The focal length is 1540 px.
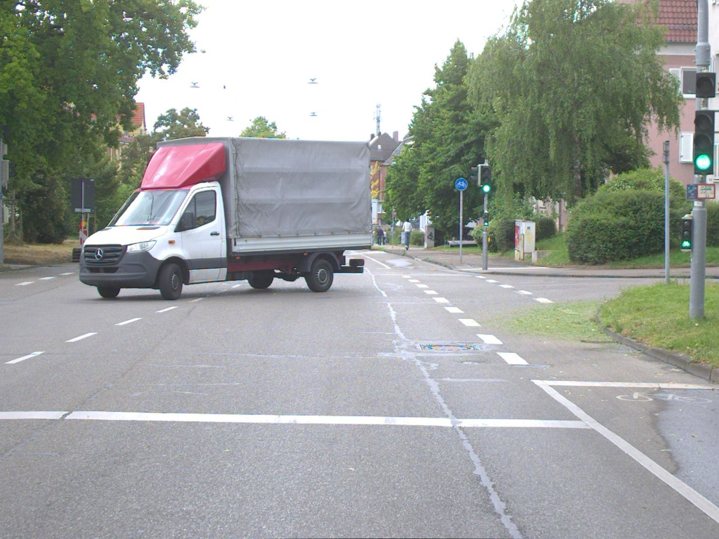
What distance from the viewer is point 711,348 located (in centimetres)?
1859

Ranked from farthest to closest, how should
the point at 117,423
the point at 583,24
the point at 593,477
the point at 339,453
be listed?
the point at 583,24, the point at 117,423, the point at 339,453, the point at 593,477

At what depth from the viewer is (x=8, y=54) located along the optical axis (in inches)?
1833

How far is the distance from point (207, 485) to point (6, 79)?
37865 mm

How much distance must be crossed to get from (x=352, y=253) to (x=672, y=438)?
70.6 feet

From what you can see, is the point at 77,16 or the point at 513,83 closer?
the point at 77,16

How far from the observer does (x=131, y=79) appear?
55.3m

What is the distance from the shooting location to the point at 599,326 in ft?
79.6

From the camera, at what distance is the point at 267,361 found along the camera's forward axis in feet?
57.2

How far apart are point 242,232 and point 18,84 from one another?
16501mm

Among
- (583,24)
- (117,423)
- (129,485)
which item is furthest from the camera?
(583,24)

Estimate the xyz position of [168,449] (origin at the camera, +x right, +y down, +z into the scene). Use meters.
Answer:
(-1.33, 1.25, 10.75)

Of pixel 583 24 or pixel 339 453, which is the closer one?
pixel 339 453

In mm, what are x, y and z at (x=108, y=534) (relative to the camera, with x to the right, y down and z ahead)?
(-1271, 1335, 7830)

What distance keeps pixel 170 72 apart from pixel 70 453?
42.4 meters

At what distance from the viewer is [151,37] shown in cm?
4934

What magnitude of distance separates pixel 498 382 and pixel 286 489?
22.9 ft

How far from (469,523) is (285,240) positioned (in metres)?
23.4

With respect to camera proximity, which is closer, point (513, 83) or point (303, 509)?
point (303, 509)

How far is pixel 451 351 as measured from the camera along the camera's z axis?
64.1 feet

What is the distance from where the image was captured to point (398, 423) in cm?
1240

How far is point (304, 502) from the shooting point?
8780 millimetres

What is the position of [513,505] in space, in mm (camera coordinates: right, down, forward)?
(886, 1353, 8860)
